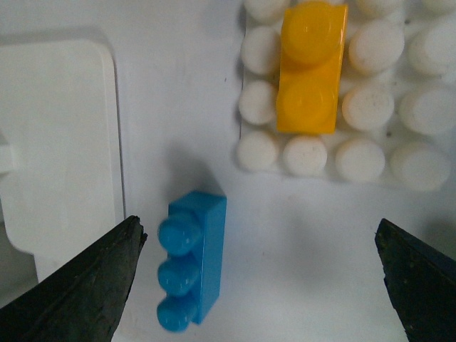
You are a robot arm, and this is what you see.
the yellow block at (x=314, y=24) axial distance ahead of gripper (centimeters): 6.3
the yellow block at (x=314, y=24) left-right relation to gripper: right
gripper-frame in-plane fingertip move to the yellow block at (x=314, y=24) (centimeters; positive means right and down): 2.9, -6.2
